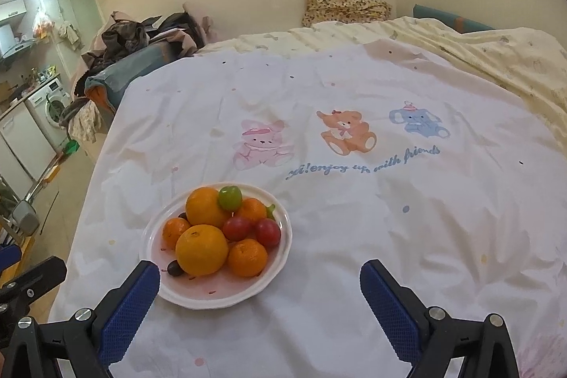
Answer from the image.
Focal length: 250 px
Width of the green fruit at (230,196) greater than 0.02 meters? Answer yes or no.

yes

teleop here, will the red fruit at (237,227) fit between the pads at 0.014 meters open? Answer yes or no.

no

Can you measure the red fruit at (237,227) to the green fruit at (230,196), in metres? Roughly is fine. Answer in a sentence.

It's about 0.04 meters.

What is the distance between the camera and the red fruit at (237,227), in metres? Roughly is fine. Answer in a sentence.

It's roughly 0.28 meters from the lens.

